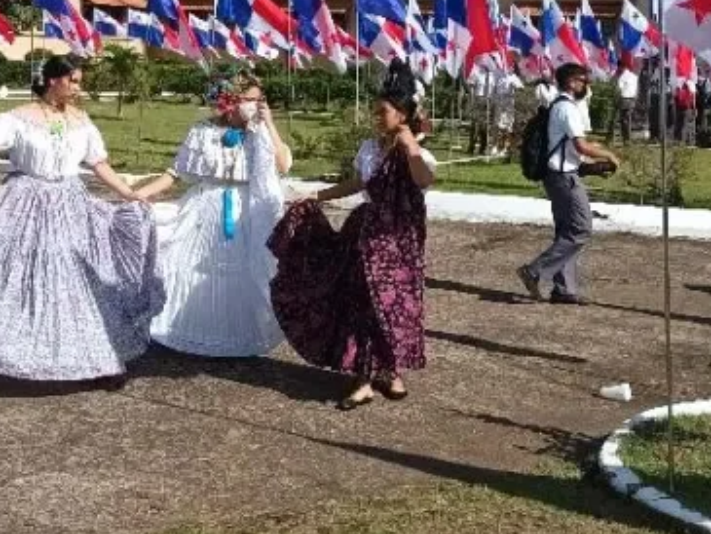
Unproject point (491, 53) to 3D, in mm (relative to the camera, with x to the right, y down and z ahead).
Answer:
(1867, -2919, 19684)

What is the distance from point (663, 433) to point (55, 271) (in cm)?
311

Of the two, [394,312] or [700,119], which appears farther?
[700,119]

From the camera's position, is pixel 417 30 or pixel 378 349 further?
pixel 417 30

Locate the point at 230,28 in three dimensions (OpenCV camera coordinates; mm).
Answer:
(-1995, -3820, 23095)

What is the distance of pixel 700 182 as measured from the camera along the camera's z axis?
64.2 feet

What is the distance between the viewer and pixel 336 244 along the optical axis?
7.47 meters

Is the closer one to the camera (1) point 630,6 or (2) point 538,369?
(2) point 538,369

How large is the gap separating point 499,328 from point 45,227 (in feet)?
11.4

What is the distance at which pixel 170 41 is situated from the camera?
22.9 meters

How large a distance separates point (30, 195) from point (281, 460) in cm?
208

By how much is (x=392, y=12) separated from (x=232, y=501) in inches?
581

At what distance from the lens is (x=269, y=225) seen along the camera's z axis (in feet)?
26.7

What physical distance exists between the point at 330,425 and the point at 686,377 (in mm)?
2595

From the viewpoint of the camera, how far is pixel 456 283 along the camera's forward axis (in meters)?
11.4

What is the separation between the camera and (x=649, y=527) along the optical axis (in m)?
5.49

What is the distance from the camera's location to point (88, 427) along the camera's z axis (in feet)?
22.0

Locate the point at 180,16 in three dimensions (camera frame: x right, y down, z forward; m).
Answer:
(-2.74, -3.92, 22.59)

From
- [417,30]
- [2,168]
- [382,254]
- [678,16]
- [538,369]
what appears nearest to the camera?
[678,16]

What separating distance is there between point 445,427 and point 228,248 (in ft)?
6.07

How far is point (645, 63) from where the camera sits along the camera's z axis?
98.4 ft

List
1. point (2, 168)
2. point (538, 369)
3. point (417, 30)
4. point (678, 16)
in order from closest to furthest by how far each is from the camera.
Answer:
point (678, 16) < point (538, 369) < point (2, 168) < point (417, 30)

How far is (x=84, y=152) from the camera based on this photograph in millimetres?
7423
